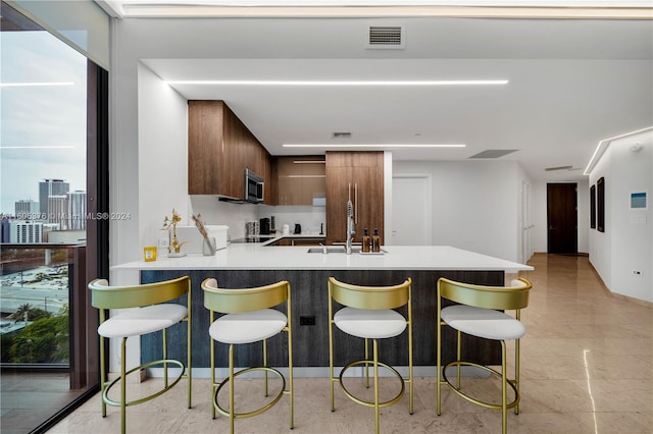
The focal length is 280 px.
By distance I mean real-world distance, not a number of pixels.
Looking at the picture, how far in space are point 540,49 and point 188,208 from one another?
3252 mm

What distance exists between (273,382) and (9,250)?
1827 millimetres

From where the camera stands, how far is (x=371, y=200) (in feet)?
15.5

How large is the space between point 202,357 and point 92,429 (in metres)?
0.68

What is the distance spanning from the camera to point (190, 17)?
204 centimetres

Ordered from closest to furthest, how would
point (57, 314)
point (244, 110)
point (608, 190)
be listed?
point (57, 314) → point (244, 110) → point (608, 190)

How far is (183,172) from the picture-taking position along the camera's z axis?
2656mm

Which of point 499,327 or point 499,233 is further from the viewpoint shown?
point 499,233

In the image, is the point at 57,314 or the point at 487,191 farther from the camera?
the point at 487,191

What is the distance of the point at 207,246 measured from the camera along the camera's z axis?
7.83 ft

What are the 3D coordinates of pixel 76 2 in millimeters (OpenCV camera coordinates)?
(-1636, -1403, 1803)

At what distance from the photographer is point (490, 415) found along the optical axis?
5.79ft

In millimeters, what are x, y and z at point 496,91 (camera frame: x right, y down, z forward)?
(1559, -1156, 2533)

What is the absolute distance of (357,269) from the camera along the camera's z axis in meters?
1.95

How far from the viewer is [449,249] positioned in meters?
2.78

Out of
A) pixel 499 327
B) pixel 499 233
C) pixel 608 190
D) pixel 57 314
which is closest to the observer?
pixel 499 327

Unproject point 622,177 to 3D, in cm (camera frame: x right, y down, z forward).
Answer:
(445, -59, 414)

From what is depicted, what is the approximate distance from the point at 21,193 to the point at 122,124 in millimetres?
782

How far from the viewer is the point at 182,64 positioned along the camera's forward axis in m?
2.13

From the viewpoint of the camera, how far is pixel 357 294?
61.7 inches

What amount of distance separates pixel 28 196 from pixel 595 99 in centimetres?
465

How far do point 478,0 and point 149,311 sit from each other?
3.11 metres

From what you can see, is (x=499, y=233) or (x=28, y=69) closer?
(x=28, y=69)
